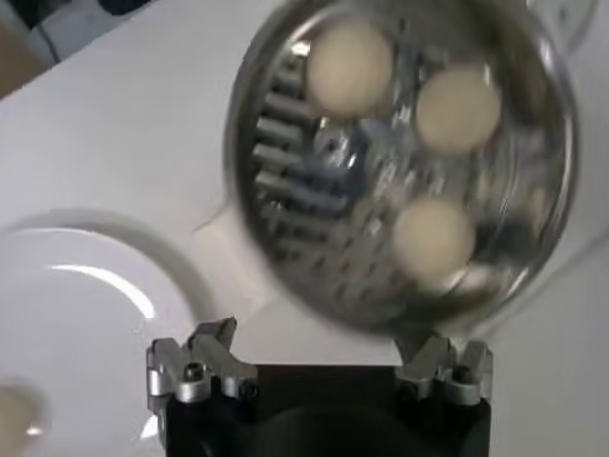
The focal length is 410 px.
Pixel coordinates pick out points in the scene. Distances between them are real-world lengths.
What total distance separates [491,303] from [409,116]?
0.180 meters

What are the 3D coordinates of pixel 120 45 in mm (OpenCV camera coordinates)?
(-212, -211, 462)

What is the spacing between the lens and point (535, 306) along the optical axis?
58.5cm

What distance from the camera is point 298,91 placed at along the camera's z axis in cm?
35.6

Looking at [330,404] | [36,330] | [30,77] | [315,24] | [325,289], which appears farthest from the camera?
[30,77]

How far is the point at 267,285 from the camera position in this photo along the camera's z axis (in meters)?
0.510

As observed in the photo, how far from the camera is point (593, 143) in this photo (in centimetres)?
60.0

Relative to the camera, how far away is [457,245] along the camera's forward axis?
0.350 meters

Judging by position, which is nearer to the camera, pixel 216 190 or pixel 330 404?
pixel 330 404

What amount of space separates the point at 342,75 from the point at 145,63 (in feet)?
0.879

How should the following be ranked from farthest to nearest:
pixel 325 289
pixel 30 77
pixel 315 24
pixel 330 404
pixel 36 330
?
pixel 30 77
pixel 36 330
pixel 325 289
pixel 315 24
pixel 330 404

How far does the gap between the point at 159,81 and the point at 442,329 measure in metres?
0.405

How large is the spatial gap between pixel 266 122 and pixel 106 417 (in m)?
0.390

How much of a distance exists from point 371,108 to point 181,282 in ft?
0.977

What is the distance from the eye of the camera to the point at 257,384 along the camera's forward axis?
150 mm

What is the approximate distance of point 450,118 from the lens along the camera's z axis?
358 mm

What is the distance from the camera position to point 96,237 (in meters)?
0.443

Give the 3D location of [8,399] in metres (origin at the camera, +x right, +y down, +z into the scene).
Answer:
(-0.336, 0.193, 0.447)

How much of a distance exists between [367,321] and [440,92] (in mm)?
210

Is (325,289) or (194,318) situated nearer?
(325,289)

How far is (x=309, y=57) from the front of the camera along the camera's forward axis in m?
0.341

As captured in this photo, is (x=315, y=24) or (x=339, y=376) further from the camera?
(x=315, y=24)

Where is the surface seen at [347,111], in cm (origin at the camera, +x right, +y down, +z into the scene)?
(3.6, -9.9, 34.4)
